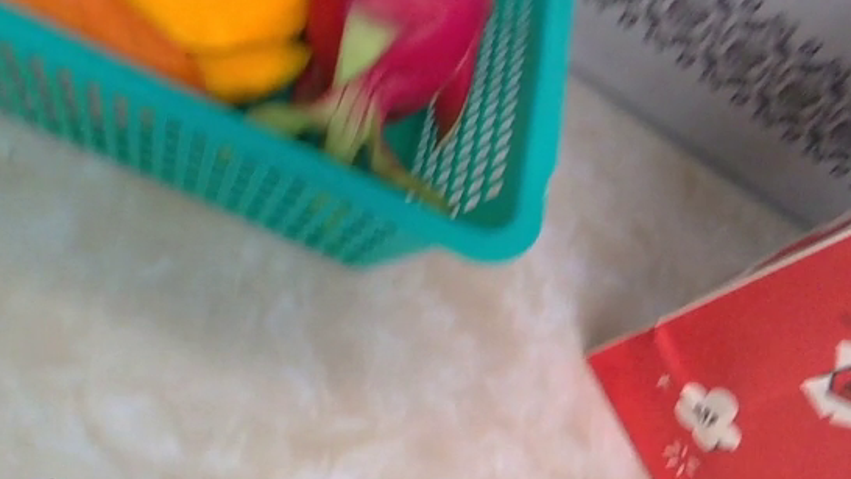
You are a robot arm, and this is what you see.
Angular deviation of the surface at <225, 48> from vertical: 79°
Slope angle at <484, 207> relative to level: 76°
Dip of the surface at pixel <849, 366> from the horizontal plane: 87°
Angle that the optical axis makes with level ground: 49°
